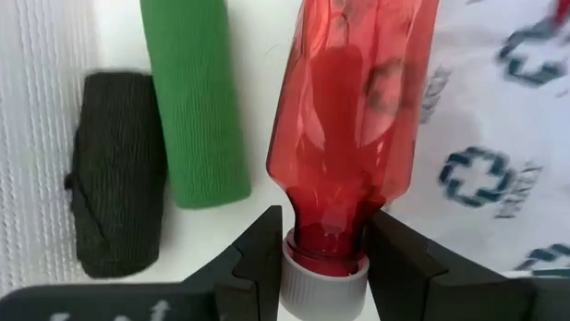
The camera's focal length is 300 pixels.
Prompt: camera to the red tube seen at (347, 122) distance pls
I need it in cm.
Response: 7.8

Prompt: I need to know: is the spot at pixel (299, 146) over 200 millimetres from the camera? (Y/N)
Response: N

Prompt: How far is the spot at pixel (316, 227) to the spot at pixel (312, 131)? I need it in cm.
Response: 2.6

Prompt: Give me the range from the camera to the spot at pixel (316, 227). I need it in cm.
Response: 8.3

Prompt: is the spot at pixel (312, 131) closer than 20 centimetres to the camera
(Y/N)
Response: Y

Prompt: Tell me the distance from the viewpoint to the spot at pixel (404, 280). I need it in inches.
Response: 2.7

